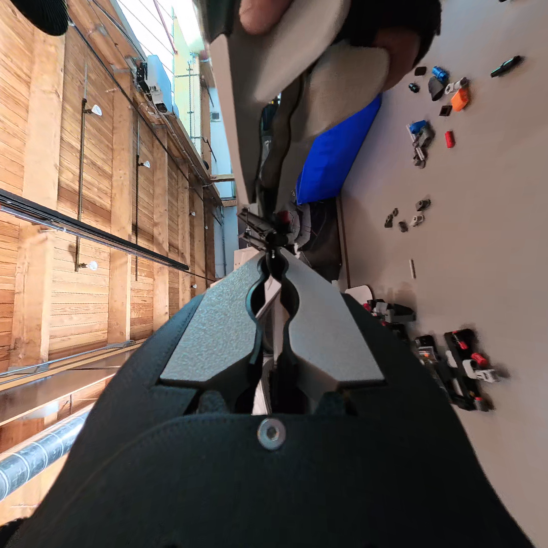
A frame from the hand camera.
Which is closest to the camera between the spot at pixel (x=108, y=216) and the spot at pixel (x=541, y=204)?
the spot at pixel (x=541, y=204)
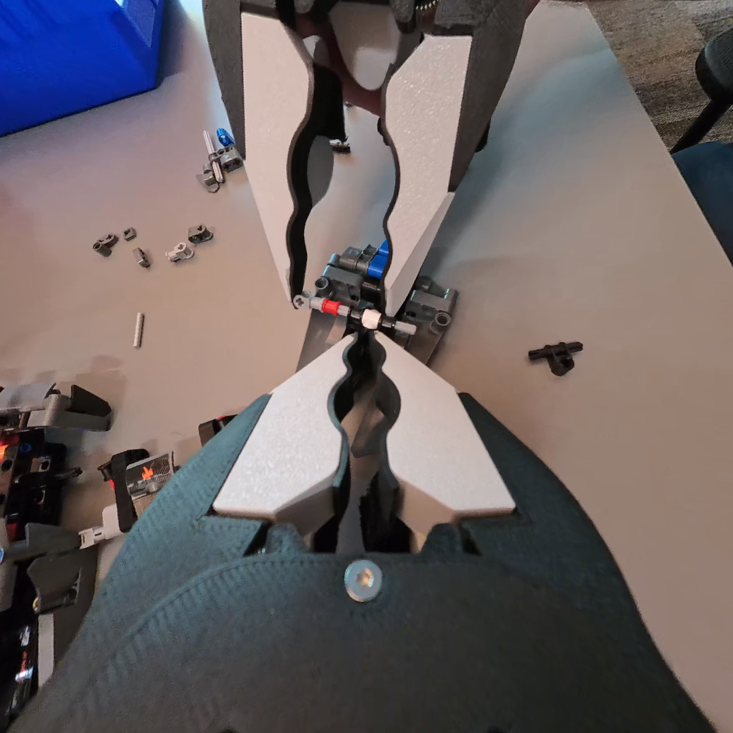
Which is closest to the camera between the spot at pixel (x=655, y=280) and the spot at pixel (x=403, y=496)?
the spot at pixel (x=403, y=496)
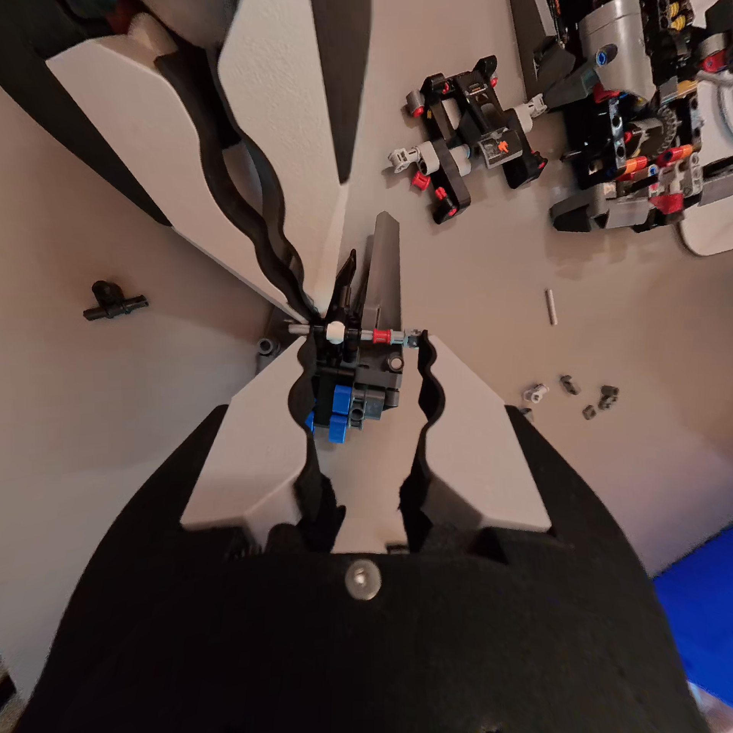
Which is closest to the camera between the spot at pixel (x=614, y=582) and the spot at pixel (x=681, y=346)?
the spot at pixel (x=614, y=582)
